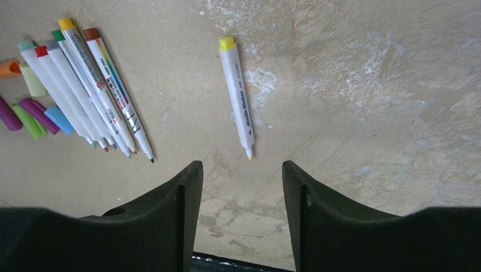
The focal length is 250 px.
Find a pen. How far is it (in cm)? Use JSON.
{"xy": [96, 45], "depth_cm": 18.9}
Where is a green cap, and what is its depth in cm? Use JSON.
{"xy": [57, 34], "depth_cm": 18.9}
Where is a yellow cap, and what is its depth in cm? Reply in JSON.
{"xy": [226, 42], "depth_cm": 16.8}
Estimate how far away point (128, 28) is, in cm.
18.4
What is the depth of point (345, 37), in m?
0.160
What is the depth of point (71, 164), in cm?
29.9
